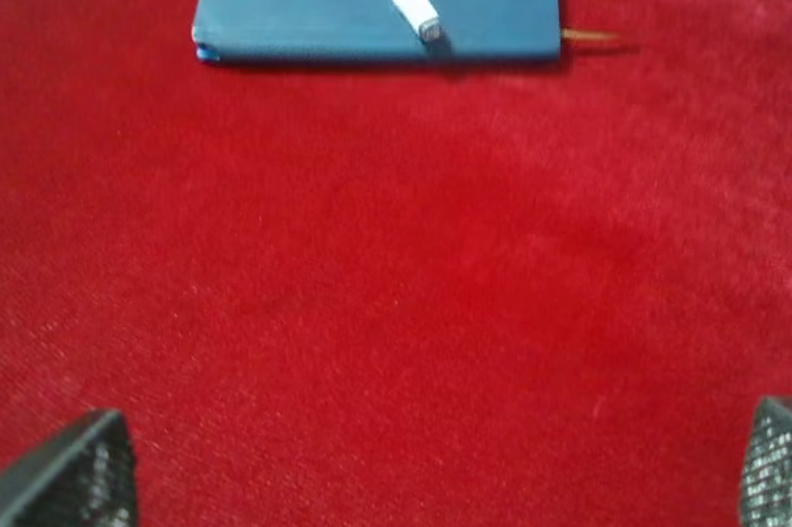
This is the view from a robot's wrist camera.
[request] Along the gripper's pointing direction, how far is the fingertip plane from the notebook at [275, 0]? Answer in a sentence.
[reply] The axial distance from the jaws to the notebook at [275, 0] is 39.9 cm.
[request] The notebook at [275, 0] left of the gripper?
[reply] yep
